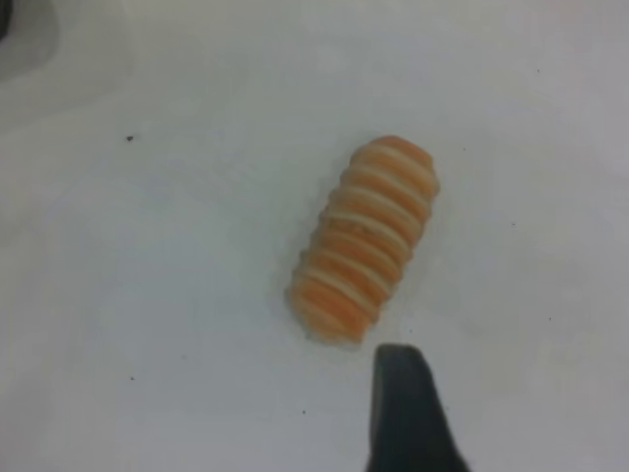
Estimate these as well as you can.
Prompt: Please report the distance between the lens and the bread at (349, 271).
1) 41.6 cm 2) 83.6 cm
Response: 1

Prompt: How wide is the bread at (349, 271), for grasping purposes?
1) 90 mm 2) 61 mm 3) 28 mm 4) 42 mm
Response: 2

